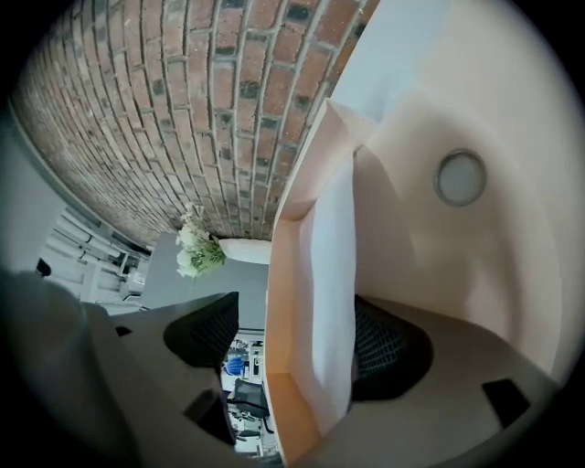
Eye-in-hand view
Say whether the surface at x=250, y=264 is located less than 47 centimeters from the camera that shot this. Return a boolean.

False

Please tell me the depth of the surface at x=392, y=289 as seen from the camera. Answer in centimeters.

7.5

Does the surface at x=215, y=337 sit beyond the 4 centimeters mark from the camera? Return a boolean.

True

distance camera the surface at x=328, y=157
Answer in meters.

0.128

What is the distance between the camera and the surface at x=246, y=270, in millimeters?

798

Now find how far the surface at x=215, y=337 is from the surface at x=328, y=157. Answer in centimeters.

16.7

